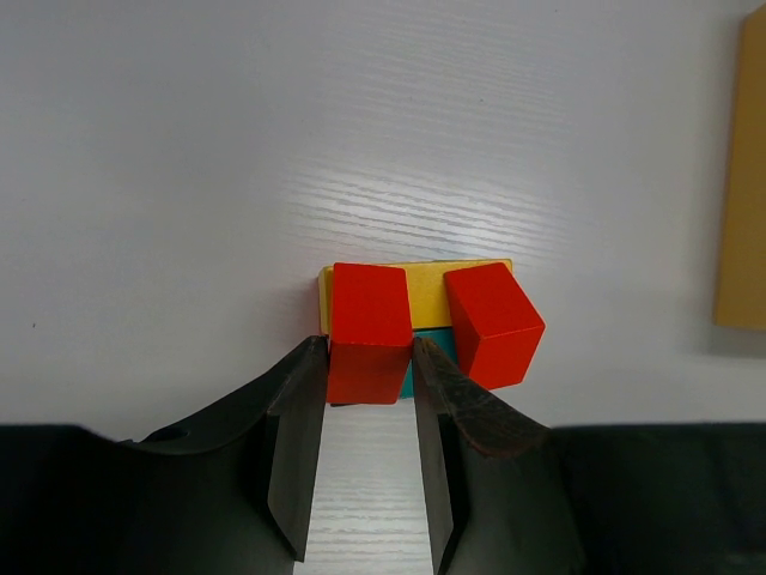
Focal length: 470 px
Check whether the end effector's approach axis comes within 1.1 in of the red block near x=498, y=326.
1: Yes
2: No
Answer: 2: No
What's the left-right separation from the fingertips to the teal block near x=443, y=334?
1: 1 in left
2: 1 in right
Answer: 2: 1 in right
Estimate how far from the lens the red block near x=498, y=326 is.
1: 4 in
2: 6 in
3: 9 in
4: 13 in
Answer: 2: 6 in
